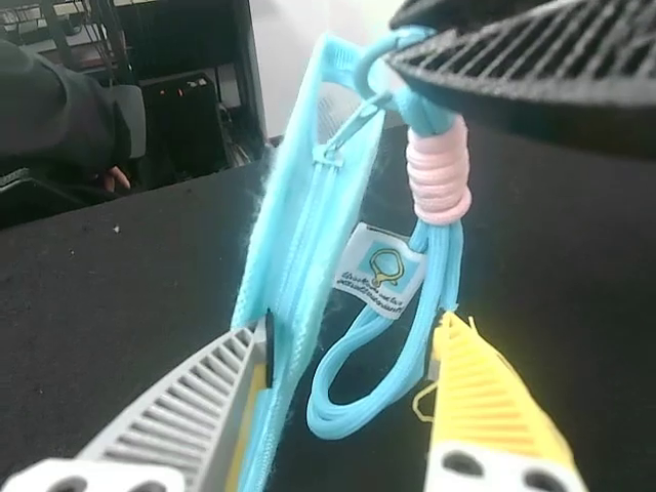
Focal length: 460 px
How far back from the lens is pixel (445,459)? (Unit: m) Maybe 0.077m.
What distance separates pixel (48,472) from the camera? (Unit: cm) Around 7.0cm.
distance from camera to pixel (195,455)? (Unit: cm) 8.1cm.
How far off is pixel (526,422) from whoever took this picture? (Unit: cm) Close to 8.9cm.
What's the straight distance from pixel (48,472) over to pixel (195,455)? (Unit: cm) Roughly 2.2cm.
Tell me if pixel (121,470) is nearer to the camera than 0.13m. Yes
